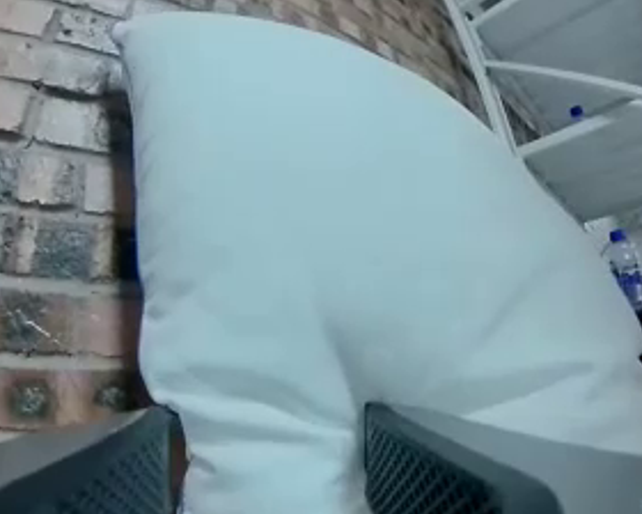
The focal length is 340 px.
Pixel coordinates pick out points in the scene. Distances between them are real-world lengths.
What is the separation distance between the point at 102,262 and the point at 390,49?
70.7 cm

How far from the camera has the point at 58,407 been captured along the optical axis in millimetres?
211

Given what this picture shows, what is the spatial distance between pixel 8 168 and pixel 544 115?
171.7cm

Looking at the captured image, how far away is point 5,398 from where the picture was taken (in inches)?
7.34

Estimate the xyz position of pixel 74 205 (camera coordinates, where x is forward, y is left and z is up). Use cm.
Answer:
(24.8, 20.9, 4.3)

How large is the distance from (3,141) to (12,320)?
0.509 feet

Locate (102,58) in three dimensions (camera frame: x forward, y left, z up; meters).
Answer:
(0.283, 0.223, 0.208)

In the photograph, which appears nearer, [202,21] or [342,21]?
[202,21]

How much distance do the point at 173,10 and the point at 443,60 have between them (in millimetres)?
776

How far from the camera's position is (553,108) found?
125.5 centimetres

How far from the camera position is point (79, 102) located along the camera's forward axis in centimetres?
26.2

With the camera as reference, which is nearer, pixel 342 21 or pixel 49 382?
pixel 49 382

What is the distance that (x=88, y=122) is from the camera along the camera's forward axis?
0.873 feet

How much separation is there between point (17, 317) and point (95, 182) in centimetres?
13.4

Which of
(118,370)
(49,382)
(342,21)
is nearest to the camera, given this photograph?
(49,382)

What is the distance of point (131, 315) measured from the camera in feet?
0.866

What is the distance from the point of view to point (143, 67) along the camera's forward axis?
0.204 m

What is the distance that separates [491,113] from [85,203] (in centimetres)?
84.3

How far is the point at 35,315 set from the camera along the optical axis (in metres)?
0.214

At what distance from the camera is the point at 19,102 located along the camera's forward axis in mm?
224

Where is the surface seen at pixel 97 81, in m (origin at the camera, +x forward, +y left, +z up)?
(0.277, 0.220, 0.177)

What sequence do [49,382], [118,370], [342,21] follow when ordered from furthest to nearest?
[342,21] → [118,370] → [49,382]
